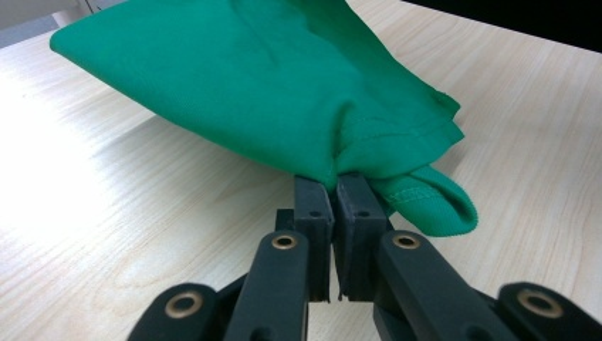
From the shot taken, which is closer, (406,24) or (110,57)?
(110,57)

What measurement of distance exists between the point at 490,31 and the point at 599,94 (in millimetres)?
126

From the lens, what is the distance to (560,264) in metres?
0.167

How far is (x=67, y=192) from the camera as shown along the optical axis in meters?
0.203

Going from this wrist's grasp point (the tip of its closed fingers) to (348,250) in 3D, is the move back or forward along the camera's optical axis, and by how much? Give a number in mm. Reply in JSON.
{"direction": "back", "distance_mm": 34}

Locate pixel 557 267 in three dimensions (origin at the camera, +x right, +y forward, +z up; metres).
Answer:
(0.139, 0.166, -0.052)

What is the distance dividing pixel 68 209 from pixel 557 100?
1.254 feet

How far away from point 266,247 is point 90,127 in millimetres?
246

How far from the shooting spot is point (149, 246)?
0.177 m

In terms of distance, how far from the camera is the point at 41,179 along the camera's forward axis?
0.692 feet

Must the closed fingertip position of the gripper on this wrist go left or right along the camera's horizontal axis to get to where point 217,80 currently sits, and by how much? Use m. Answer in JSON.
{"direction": "left", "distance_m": 0.050}

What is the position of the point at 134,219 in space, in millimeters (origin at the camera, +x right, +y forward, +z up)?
(-103, 189, -30)

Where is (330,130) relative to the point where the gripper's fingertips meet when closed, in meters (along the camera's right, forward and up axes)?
(0.002, 0.009, 0.024)

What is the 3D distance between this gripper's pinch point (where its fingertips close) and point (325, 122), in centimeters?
3.0

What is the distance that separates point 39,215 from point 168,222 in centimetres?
8.4

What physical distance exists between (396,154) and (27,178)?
24.6 cm

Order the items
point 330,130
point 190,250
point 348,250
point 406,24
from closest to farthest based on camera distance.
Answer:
point 348,250
point 330,130
point 190,250
point 406,24

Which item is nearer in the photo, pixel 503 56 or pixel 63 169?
pixel 63 169

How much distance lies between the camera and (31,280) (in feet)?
0.542

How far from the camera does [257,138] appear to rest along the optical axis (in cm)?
12.2

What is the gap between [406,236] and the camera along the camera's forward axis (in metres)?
0.073

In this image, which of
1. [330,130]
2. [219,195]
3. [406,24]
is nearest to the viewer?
[330,130]

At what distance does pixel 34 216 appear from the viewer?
7.55 inches

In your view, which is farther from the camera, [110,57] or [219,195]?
[219,195]

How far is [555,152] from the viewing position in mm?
221

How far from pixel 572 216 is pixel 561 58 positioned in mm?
203

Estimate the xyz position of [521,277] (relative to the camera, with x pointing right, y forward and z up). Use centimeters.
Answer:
(11.8, 16.3, -5.7)
